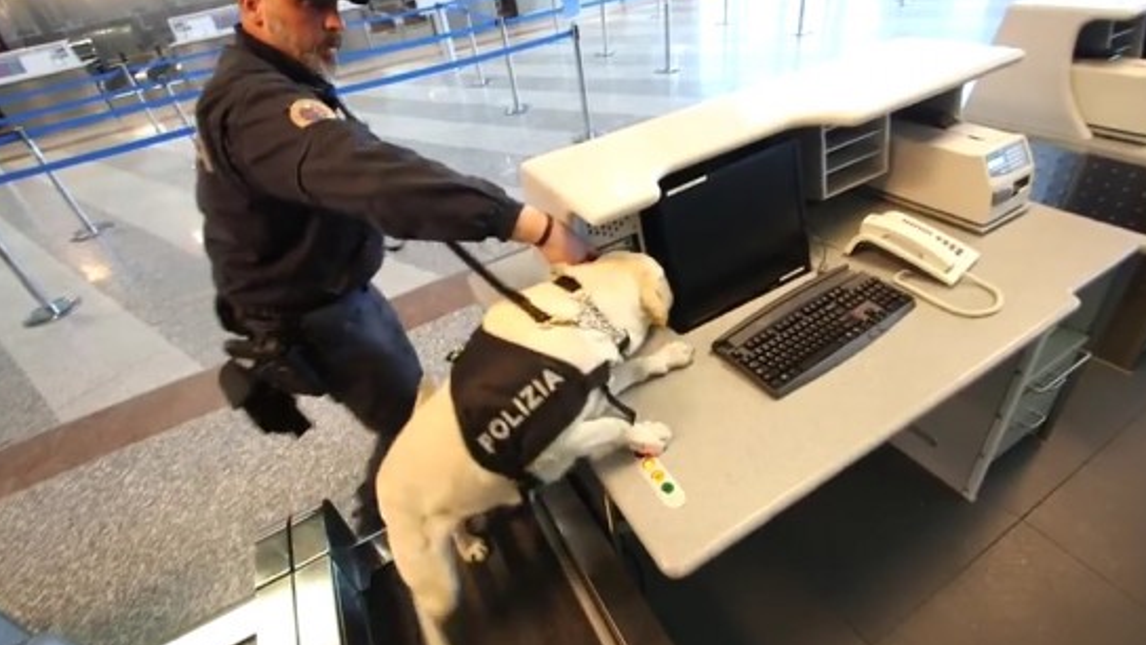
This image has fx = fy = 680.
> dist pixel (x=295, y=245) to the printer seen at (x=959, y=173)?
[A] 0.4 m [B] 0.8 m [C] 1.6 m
C
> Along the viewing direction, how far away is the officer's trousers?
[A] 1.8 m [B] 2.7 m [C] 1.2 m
A
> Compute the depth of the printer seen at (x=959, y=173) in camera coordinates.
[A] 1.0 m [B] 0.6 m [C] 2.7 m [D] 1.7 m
D
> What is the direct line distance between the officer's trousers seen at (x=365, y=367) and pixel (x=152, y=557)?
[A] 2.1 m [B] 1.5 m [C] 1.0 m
C
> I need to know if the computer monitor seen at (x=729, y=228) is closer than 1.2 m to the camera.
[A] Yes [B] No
B
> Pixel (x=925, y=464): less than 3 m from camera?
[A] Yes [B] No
A
